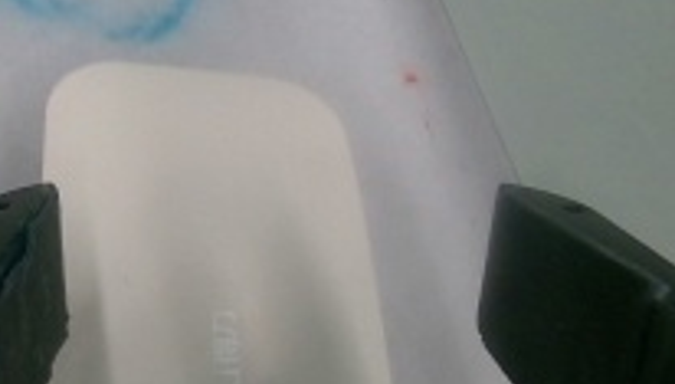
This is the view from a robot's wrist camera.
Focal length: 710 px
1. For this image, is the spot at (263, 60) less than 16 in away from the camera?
Yep
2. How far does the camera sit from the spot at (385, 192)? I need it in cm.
That's 17.7 cm.
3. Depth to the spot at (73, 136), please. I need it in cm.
12.8 cm from the camera.
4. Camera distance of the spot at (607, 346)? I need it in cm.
Estimated at 8.2 cm.
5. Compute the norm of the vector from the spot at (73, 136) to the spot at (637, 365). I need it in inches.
Roughly 3.8 in.
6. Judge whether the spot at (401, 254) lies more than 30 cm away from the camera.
Nope
